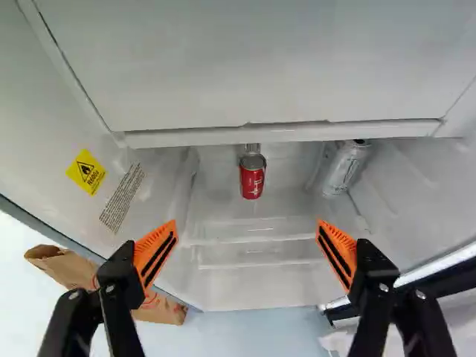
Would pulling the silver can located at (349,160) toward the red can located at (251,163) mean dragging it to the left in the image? yes
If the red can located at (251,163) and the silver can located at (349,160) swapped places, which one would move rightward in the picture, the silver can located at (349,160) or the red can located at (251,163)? the red can
